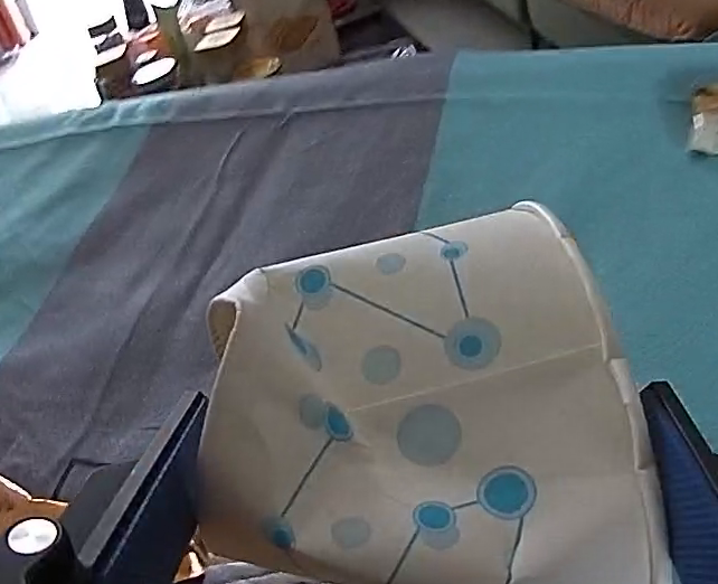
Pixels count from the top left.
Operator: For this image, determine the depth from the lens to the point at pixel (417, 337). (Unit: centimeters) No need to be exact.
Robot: About 12 cm.
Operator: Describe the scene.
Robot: A gripper with dark jaws is around a creased, off-white item printed with blue dots and lines. Behind it is a cloth with wide teal and grey stripes. Various objects are cluttered beyond the cloth at the top left, and a small item sits at the right edge.
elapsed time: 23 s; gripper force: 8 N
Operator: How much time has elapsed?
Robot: 23 seconds have elapsed.
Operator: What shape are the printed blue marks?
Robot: Round dots, some joined by lines
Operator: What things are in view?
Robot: A white item with blue dots and lines, two gripper jaws, a striped cloth, a small item at the right edge, and some clutter in the background.
